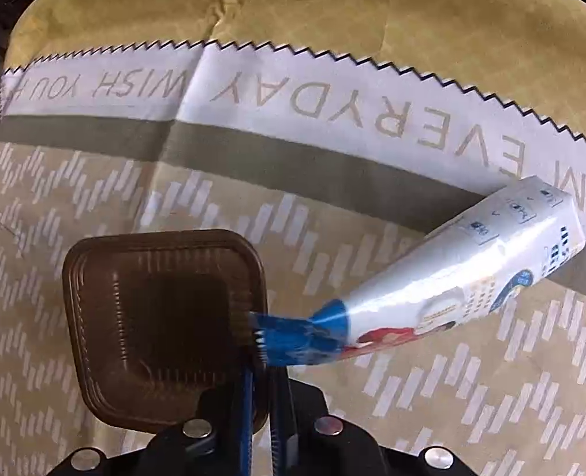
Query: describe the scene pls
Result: A wrist or gripper camera looks down at a patterned beige and white cloth with a gold band along the top. A brown square tray sits on the left, and a white packet or tube with a blue end and red and blue printing lies on the right, its blue end reaching the tray's edge. Black gripper parts show at the bottom.
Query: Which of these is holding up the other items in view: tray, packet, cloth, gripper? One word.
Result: Cloth
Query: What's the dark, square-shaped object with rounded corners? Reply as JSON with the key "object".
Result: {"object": "brown plastic tray"}
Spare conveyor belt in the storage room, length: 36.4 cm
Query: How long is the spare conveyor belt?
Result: The spare conveyor belt is 36.4 cm long.
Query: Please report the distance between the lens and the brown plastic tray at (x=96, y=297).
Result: 4.2 inches.
